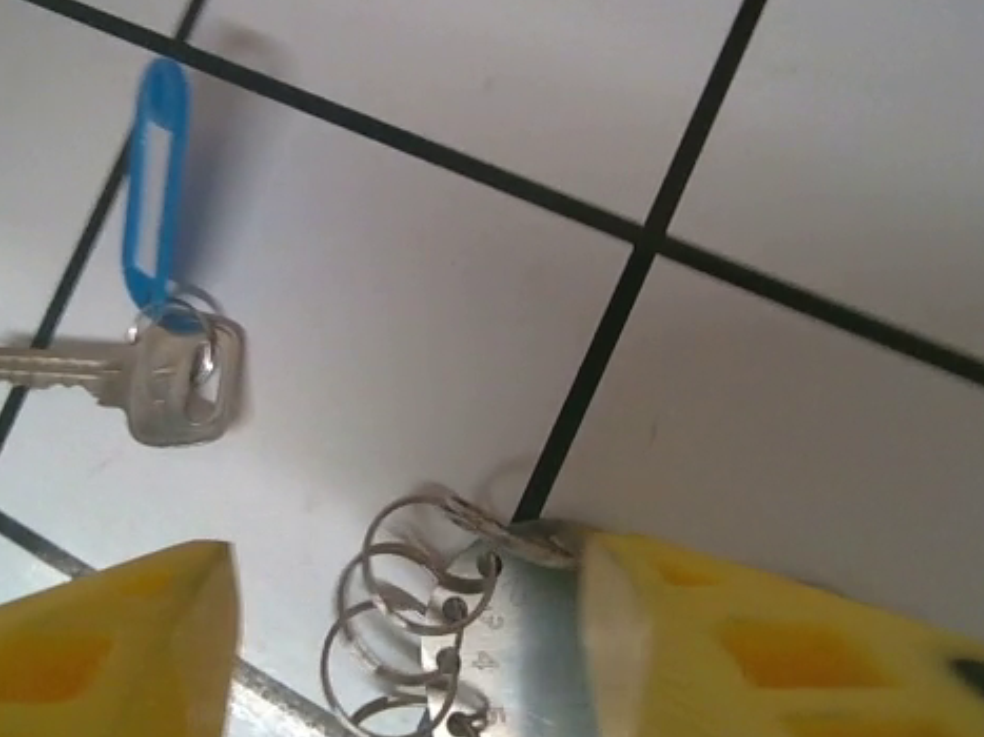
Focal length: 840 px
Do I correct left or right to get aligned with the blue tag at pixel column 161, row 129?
left

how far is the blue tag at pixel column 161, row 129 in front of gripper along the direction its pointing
73 millimeters

